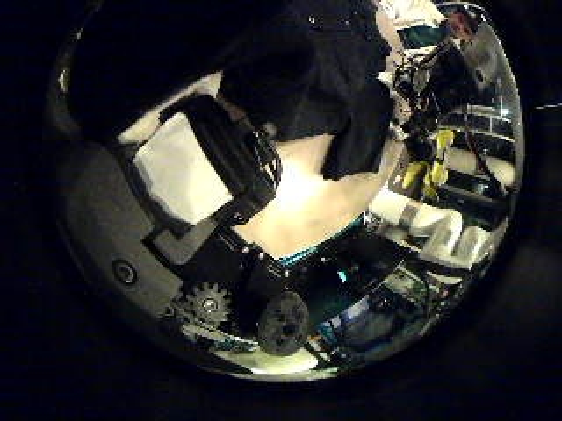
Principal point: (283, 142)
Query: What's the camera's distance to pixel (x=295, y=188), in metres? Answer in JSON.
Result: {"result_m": 0.191}
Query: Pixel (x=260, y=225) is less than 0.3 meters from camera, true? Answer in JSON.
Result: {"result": true}
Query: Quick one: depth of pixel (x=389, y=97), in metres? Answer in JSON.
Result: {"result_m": 0.252}
